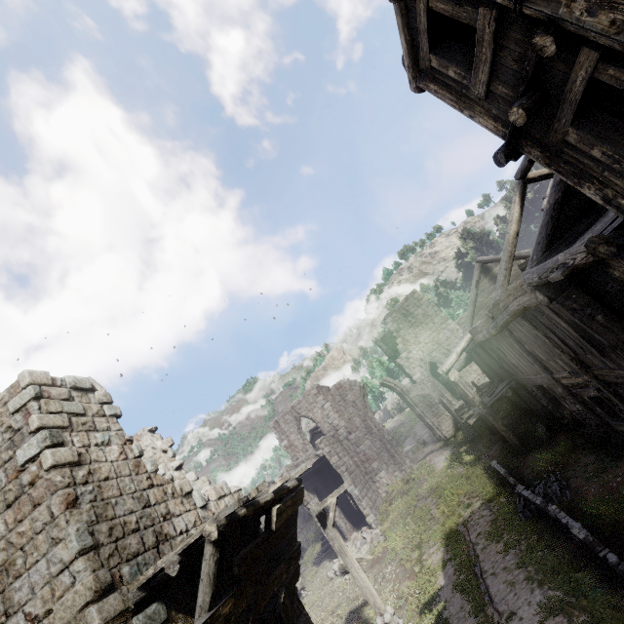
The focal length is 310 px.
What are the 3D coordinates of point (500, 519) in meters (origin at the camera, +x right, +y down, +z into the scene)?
(6.92, 7.60, 11.44)

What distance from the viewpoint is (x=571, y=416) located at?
498 inches

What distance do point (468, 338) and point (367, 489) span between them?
14645 mm

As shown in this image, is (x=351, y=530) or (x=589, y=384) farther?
(x=351, y=530)

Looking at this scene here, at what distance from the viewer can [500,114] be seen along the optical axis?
5.52m

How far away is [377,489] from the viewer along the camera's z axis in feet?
83.5

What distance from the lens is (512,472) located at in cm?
1384

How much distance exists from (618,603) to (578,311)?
595 centimetres

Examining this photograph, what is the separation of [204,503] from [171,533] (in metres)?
1.50

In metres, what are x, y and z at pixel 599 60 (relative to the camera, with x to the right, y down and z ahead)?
(3.52, -3.08, 3.83)

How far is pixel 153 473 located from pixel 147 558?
80.4 inches

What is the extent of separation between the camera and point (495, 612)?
8.22 metres

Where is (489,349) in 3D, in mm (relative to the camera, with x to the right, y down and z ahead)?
(8653, 1825, 15172)

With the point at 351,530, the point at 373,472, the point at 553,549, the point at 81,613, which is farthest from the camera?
the point at 373,472

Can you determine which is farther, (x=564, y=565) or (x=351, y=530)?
(x=351, y=530)

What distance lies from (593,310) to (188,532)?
10519 mm

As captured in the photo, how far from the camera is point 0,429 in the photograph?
6617mm

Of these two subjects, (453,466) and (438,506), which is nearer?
(438,506)

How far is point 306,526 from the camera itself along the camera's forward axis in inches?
1847

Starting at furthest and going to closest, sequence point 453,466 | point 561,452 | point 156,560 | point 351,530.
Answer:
point 351,530 > point 453,466 > point 561,452 > point 156,560

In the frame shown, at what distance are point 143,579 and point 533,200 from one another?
8449 centimetres

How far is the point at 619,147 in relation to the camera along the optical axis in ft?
14.1

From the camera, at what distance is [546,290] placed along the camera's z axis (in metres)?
7.24
